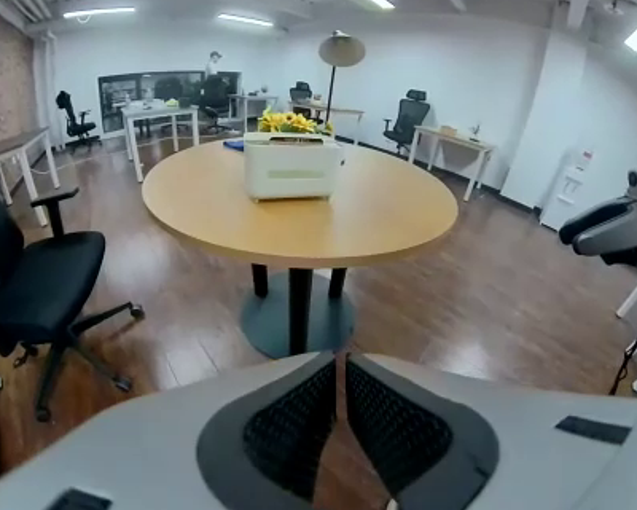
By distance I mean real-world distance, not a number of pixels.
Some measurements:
The spot at pixel (478, 367) lies at a distance from the spot at pixel (480, 47) of about 14 feet.
The spot at pixel (343, 104) is at a depth of 14 feet.
Measured from the camera, the farther of the spot at pixel (373, 107) and the spot at pixel (478, 367) is the spot at pixel (373, 107).
Measured from the camera, the closer of the spot at pixel (532, 373) and the spot at pixel (505, 112) is the spot at pixel (532, 373).
The Euclidean distance from the spot at pixel (532, 373) to the spot at pixel (521, 80) measures 13 feet.
Relative to the camera, the spot at pixel (521, 80) sits at a depth of 7 feet.
Along the camera's viewing axis, the spot at pixel (480, 47) is 8 feet out.
